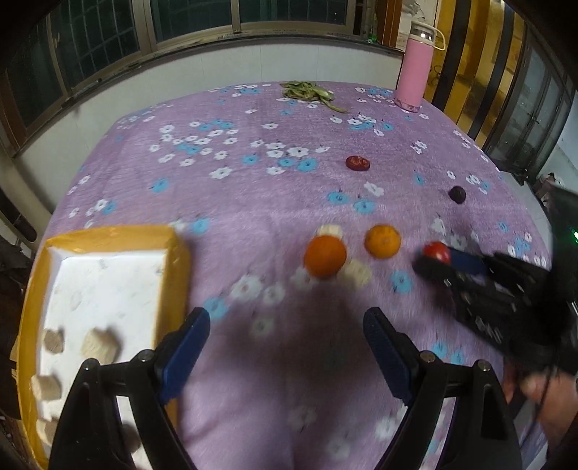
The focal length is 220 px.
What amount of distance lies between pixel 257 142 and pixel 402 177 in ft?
0.66

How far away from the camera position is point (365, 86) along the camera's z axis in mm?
436

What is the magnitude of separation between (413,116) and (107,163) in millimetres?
621

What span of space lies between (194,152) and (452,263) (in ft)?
1.12

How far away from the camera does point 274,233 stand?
0.657 feet

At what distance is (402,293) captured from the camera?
170mm

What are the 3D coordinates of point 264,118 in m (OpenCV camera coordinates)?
(-0.034, -0.216, 0.322)

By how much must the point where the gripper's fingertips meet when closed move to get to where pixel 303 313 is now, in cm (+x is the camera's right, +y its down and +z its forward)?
(1.4, 1.5, 3.3)

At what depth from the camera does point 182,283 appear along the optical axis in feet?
0.53

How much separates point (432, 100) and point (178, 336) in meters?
1.57

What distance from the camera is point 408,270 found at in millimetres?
181

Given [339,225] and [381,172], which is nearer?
[339,225]

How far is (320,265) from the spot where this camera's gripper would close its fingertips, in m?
0.04

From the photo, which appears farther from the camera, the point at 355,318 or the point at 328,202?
the point at 328,202

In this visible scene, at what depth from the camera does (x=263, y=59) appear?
78.6 centimetres

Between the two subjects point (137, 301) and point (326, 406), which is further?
point (137, 301)

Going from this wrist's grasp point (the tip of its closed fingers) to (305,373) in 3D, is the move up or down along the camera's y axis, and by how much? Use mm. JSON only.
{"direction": "down", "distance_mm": 54}

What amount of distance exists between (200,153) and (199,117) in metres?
0.13

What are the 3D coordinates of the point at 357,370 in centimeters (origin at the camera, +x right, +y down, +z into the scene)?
(5.3, 8.9, 14.0)

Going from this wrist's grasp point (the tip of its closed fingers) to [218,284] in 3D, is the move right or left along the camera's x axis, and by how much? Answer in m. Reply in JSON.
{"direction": "left", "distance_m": 0.055}

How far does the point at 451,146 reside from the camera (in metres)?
0.31

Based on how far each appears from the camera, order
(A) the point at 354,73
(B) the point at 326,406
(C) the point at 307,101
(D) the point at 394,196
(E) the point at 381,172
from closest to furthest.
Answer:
(B) the point at 326,406, (D) the point at 394,196, (E) the point at 381,172, (C) the point at 307,101, (A) the point at 354,73

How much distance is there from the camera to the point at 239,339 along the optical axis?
0.15m

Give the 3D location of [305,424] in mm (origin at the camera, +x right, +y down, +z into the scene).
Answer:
(14, 123, 119)

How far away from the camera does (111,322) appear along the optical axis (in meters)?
0.15

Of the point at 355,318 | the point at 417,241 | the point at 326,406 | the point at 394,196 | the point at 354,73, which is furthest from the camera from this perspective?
the point at 354,73

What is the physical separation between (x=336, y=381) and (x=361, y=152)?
0.27 meters
